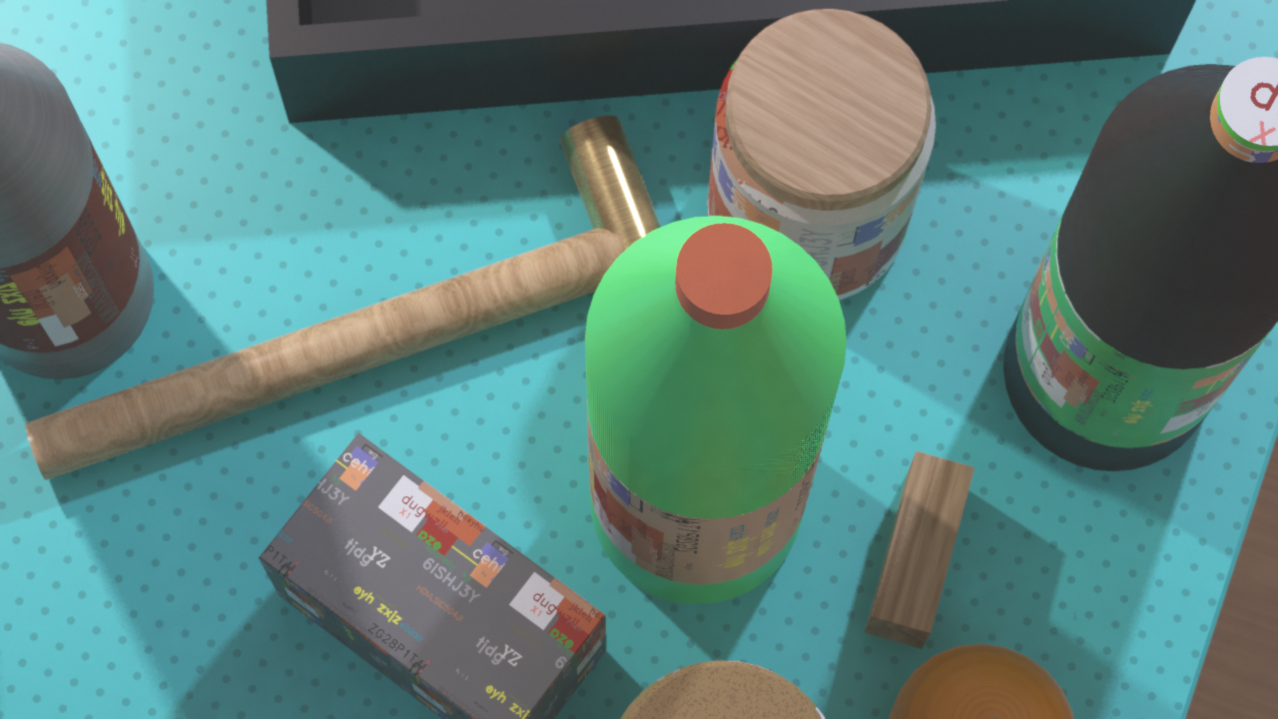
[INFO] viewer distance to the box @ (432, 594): 1.128 m
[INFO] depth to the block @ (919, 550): 1.175 m
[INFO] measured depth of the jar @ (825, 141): 1.123 m
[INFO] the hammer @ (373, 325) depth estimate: 1.209 m
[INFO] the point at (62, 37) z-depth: 1.270 m
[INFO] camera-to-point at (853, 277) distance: 1.208 m
